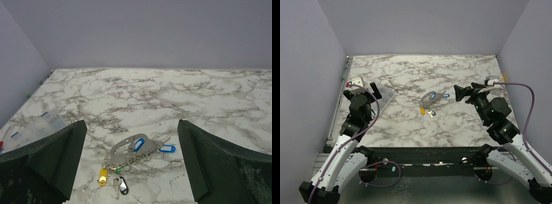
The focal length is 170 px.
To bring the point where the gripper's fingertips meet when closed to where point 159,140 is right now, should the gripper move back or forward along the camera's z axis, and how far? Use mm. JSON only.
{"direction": "forward", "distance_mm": 350}

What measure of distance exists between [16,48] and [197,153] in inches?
37.47

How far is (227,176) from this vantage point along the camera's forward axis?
6.7 cm

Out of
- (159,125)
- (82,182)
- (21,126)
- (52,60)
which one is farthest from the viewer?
(52,60)

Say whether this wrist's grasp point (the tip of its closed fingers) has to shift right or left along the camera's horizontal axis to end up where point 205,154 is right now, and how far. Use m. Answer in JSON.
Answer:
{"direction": "right", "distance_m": 0.043}

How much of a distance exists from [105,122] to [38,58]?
60.1 centimetres

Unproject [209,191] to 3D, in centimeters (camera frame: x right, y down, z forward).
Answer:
(3.7, 4.6, 8.5)

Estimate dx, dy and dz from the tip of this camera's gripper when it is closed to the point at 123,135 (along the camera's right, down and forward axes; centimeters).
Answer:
(-3.9, 8.4, 38.9)

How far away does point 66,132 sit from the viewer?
11.3 cm

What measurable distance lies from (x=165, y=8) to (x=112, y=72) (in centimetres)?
36.1

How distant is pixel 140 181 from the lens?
0.43m

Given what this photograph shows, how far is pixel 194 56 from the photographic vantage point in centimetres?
65.6

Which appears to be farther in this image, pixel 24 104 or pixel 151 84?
pixel 24 104

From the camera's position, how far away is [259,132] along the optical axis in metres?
0.45

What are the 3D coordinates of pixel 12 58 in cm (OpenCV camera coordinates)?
(-57.8, -21.0, 76.2)

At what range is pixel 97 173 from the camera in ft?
1.54

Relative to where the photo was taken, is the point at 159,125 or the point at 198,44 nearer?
the point at 159,125

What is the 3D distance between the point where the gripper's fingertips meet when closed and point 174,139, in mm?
371

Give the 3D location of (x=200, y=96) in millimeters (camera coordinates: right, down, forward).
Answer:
(219, -24, 582)

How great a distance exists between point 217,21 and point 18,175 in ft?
2.08

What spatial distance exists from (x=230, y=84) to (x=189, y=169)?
1.866 feet

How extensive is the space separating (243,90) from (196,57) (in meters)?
0.21

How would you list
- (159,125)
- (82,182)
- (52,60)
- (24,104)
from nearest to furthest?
(82,182), (159,125), (24,104), (52,60)

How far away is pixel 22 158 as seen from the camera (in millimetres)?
71

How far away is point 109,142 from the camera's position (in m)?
0.53

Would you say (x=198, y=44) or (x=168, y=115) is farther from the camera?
(x=198, y=44)

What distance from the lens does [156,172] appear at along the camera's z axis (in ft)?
1.43
